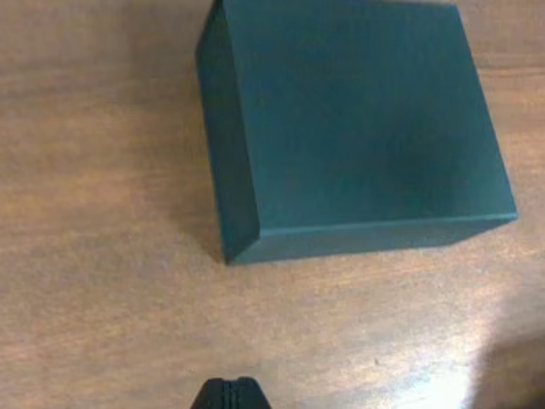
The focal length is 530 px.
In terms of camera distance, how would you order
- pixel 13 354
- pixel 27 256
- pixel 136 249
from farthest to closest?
pixel 136 249, pixel 27 256, pixel 13 354

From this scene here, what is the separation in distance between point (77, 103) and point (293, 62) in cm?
16.3

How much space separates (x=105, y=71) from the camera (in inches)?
16.03

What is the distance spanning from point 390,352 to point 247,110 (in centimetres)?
22.1

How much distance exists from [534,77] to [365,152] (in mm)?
319

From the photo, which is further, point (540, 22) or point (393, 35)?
point (540, 22)

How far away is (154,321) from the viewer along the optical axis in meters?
0.362

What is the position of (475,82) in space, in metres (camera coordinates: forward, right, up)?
(0.424, 0.156, 0.094)

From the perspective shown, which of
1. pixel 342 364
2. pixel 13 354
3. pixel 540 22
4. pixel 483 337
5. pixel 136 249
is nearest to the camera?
pixel 13 354

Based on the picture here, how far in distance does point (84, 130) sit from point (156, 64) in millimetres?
83

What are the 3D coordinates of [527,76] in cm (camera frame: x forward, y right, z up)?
(57.6, 26.6, 13.4)

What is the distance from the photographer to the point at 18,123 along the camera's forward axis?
0.370m

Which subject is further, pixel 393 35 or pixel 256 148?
pixel 393 35

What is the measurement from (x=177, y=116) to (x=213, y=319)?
6.29 inches

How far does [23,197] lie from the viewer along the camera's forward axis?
356 mm

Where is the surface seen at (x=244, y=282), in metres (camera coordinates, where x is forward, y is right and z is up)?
(0.395, -0.021, -0.058)

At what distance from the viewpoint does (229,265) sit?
1.277 feet

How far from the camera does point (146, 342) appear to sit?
356 millimetres

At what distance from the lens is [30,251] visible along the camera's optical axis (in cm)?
34.7

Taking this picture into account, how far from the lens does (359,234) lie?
0.363 meters

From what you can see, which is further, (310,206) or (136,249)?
(136,249)

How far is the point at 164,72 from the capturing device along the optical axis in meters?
0.425

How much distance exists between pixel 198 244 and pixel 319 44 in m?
0.167
